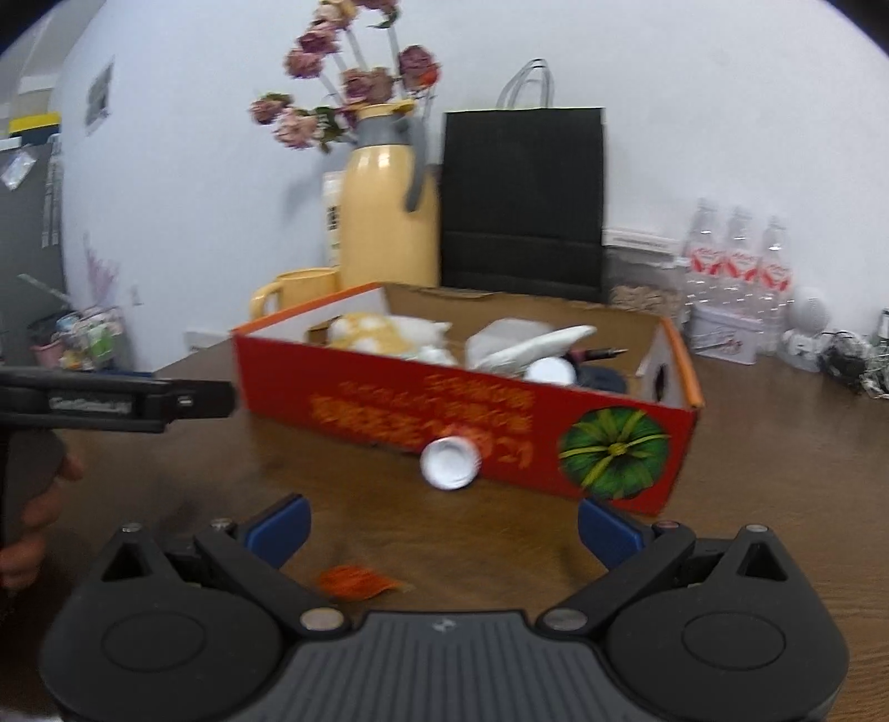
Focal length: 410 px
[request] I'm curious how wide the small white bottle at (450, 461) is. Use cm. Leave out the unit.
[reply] 3.5
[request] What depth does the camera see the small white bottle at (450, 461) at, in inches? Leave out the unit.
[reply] 9.3
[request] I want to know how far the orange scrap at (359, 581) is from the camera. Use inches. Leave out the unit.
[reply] 6.6
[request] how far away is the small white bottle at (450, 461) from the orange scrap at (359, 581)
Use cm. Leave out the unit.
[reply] 9.3
